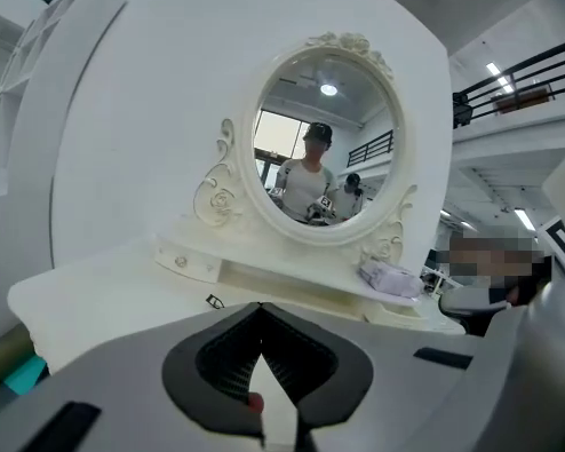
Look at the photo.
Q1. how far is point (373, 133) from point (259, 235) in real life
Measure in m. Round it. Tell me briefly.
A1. About 0.48 m.

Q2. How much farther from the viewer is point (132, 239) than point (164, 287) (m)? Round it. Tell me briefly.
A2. Around 0.10 m deeper.

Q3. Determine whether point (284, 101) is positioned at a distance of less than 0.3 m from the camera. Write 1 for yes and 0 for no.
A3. 0

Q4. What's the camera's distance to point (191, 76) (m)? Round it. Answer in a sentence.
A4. The camera is 0.37 m from point (191, 76).

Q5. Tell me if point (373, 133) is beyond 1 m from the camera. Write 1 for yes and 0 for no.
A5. 0

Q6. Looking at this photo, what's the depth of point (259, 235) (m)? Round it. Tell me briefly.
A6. Around 0.48 m.

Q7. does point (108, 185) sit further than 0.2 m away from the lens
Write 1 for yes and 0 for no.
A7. 1

